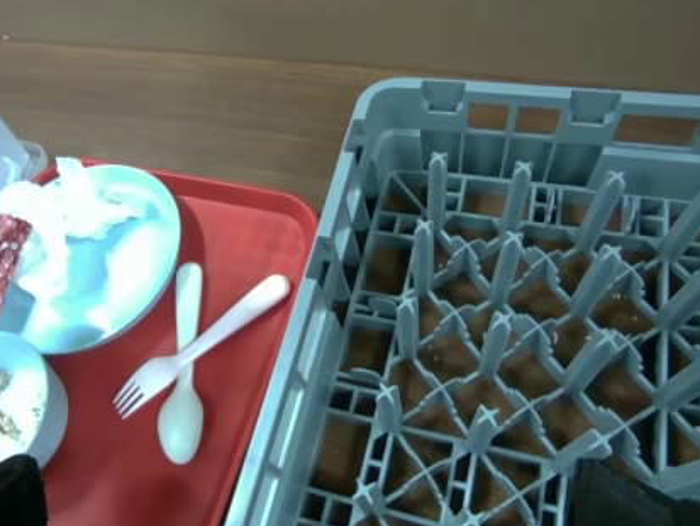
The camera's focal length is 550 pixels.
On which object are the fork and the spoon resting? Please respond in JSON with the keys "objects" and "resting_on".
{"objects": ["fork", "spoon"], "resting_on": "red tray"}
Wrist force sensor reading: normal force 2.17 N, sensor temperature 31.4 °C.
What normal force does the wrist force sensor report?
2.17 N
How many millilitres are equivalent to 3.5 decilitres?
350 millilitres
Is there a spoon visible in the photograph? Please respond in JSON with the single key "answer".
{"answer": "yes"}
If I wanted my jaws lined up with the rack at (534, 318), how far would I slide sideways, in cm? A rough figure will do.
16 to the right
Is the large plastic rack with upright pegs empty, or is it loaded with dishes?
The visible part of the rack is empty of dishes.
Along the gripper's forward direction, how far do the fingertips have left to the rack at (534, 318), in cm? A rough figure will do.
26
